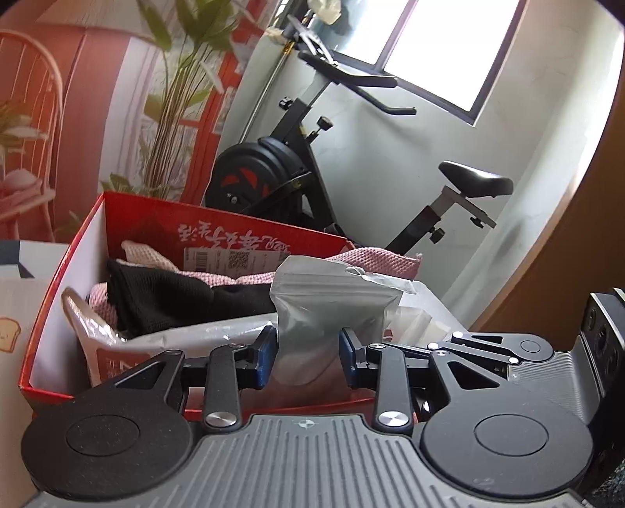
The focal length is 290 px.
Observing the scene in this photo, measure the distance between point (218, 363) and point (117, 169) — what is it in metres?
0.730

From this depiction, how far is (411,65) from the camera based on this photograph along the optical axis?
1.096 metres

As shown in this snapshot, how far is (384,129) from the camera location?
110.9 cm

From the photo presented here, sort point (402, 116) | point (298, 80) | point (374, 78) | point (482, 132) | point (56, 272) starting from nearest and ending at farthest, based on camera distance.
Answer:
point (56, 272) → point (374, 78) → point (482, 132) → point (402, 116) → point (298, 80)

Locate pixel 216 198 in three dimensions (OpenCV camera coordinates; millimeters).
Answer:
(-401, -299, 1240)

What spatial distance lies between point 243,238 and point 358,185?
101.1 centimetres

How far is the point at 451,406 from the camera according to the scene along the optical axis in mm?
60

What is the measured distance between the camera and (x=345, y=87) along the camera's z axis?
1127mm

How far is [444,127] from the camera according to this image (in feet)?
3.222

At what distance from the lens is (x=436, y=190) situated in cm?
106.3

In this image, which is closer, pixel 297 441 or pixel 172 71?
pixel 297 441

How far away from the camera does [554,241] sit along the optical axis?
1.455 ft

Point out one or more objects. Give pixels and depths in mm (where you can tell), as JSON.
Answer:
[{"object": "wooden panel", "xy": [577, 234]}, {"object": "open red strawberry box", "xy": [42, 335]}, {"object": "white patterned table", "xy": [12, 312]}, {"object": "clear plastic zip pouch", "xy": [328, 308]}, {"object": "exercise bike", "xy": [296, 164], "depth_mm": 1035}]

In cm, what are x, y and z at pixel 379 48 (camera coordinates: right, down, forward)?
(37.0, -109.9, 113.6)

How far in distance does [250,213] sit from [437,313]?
2.726 ft

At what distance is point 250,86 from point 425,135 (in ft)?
2.798

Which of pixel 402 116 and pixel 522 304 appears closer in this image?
pixel 522 304

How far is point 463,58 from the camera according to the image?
3.108 feet
